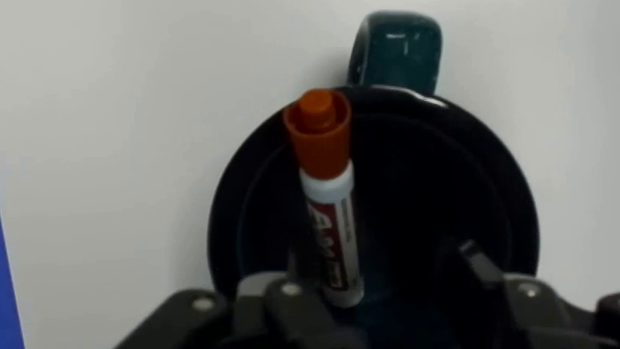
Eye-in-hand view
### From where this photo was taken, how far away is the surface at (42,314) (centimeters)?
27.2

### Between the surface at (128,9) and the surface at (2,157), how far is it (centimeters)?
9.2

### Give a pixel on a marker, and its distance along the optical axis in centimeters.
(331,203), 18.3 cm

